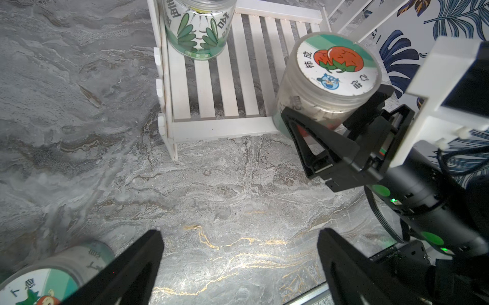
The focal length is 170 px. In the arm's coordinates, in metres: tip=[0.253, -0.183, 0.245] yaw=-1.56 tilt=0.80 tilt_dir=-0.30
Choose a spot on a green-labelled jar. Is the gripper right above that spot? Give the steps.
Green-labelled jar: at (198, 26)
Where the gripper would land: (202, 209)
Error right in the image: about -0.031 m
Error up in the image: about 0.185 m
Image right, in the arm's axes = (cos(yaw), sin(yaw)) = (cos(-1.56), sin(-1.56)) = (0.011, -1.000)
Image up, in the arm's axes = (-sin(yaw), cos(yaw)) = (1.000, 0.011)
Move = error right * image right + error up * image up = -0.031 * (0.011, -1.000) + 0.185 * (1.000, 0.011) = (0.185, 0.033) m
Goal = tip + move = (0.253, -0.183) + (0.185, 0.033) = (0.438, -0.150) m
Length of the move = sqrt(0.185^2 + 0.033^2) = 0.188 m
Lined up (within 0.02 m)? 0.188 >= 0.02, so no
